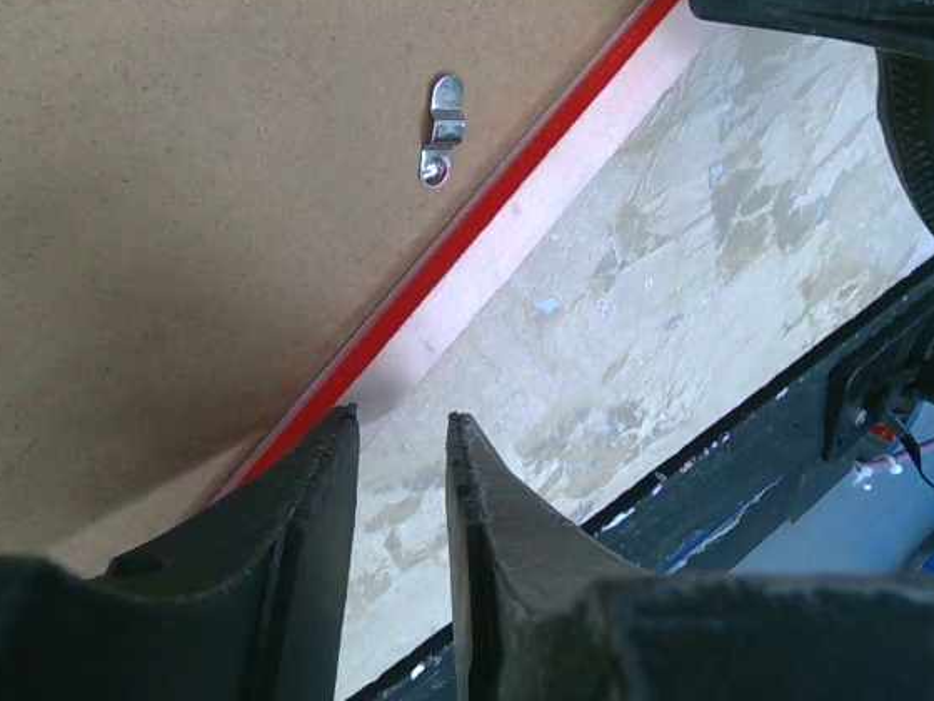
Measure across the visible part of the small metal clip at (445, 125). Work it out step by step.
True size ≈ 2.3 cm
Opposite edges: (435, 187), (454, 73)
Size in the image = sqrt((454 - 435)^2 + (187 - 73)^2) = 116 px
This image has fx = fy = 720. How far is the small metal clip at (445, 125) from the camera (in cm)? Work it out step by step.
Distance from the camera = focal length * true size / size in the image = 720 * 2.3 / 116 = 14.3 cm
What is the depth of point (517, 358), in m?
0.209
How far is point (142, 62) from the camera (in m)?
0.108
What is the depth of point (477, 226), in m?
0.157
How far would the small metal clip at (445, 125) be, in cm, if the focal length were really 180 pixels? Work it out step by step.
Distance from the camera = focal length * true size / size in the image = 180 * 2.3 / 116 = 3.6 cm
